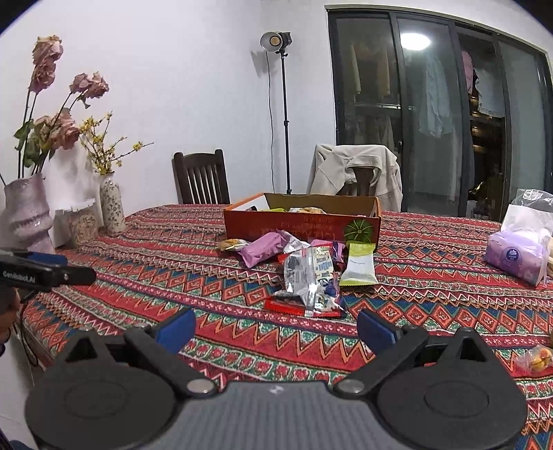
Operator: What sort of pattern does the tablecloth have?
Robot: Small repeating motifs in rows
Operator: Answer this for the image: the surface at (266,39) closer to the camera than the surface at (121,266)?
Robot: No
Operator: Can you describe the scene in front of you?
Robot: A table with a patterned cloth holds several packets and an open reddish-brown box, with my two dark gripper fingers in the foreground. Vases of flowers stand on the left and more items lie along the right edge. Behind the table are chairs, a lamp on a tall stand, a white wall and a dark-framed glass wardrobe.
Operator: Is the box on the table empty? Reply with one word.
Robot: No
